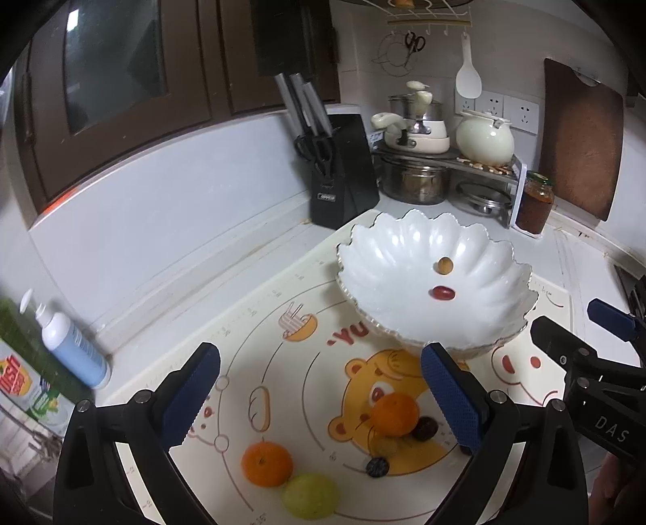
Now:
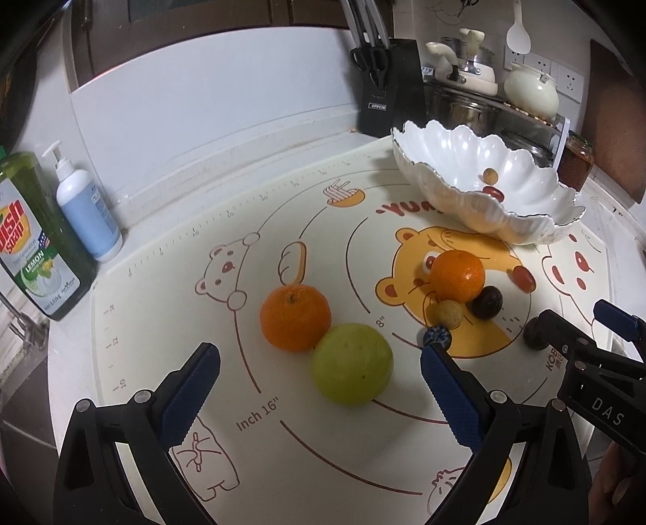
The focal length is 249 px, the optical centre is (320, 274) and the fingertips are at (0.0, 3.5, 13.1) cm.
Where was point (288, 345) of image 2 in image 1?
[265, 484]
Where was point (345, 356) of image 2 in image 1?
[302, 502]
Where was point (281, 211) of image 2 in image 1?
[243, 349]
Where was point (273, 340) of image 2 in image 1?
[254, 482]
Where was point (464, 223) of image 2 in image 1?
[408, 351]
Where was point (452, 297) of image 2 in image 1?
[389, 436]
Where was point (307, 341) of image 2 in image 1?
[277, 483]
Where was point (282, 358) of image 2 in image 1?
[263, 491]
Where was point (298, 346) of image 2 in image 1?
[273, 484]
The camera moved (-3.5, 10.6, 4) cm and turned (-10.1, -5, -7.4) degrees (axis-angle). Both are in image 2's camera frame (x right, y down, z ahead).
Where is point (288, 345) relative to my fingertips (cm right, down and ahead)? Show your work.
Same point in image 1: (265, 484)
Lens distortion: too large to triangulate
Depth ≈ 15.2 cm
Right of the camera ≈ -2.0 cm
Down from the camera ≈ 4.5 cm
From the fingertips = (right, down, depth) - fingertips = (-2.0, 4.5, 15.2) - (0.0, 3.5, 13.1) = (-2.0, 1.0, 2.1) cm
Between the fingers? no
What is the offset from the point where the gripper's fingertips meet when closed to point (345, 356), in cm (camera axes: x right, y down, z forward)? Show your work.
Same point in image 1: (302, 502)
Lens distortion: too large to triangulate
Depth ≈ 12.2 cm
Right of the camera ≈ 1.3 cm
Down from the camera ≈ 4.2 cm
From the fingertips = (right, down, depth) - fingertips = (1.3, 4.2, 12.2) - (0.0, 3.5, 13.1) = (1.3, 0.7, -0.9) cm
Between the fingers? yes
